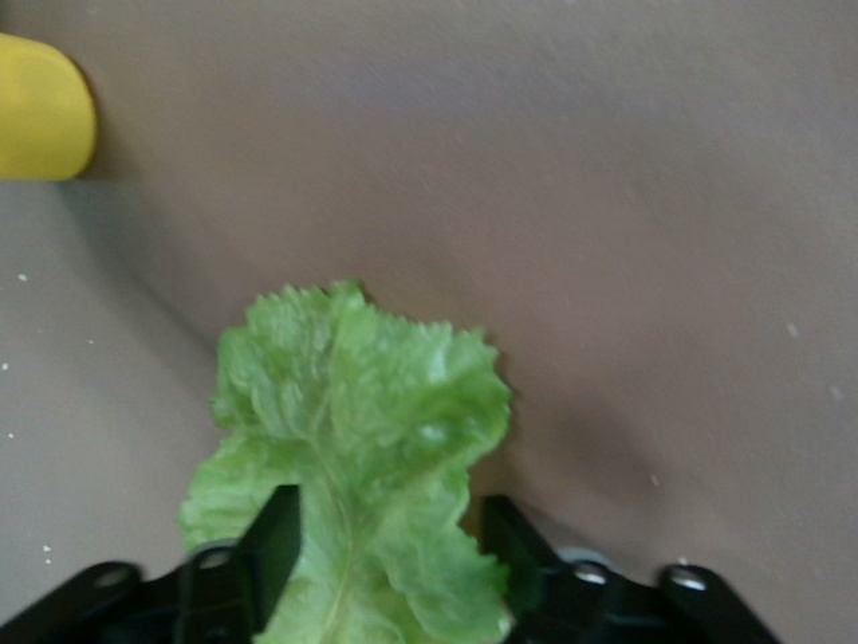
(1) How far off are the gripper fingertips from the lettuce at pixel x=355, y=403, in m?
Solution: 0.049m
